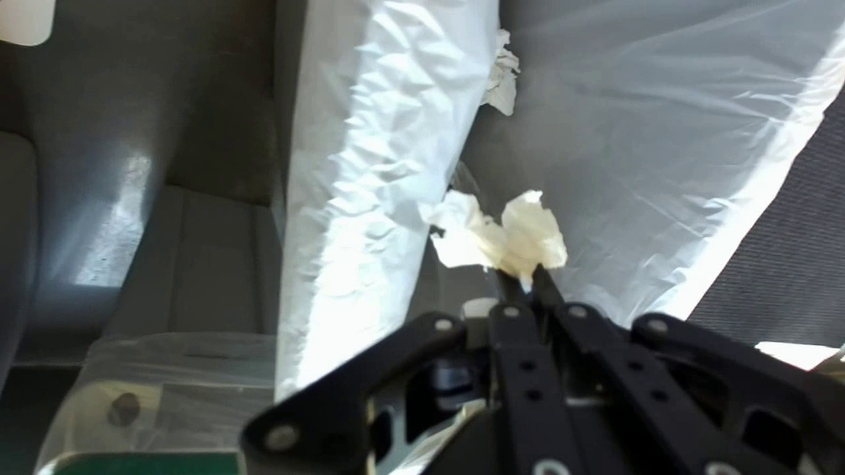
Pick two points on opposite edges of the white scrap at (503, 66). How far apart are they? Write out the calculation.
True size ≈ 8.9 cm
Opposite edges: (497, 109), (509, 33)
Apparent size = √((509 − 497)² + (109 − 33)²) = 77 px
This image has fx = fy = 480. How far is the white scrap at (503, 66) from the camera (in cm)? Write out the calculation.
Depth = focal length × true size / apparent size = 480 × 8.9 / 77 = 55.5 cm
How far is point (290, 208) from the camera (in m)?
0.25
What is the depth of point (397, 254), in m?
0.27
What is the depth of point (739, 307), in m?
2.23
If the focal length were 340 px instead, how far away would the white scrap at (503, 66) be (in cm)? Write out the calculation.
Depth = focal length × true size / apparent size = 340 × 8.9 / 77 = 39.3 cm
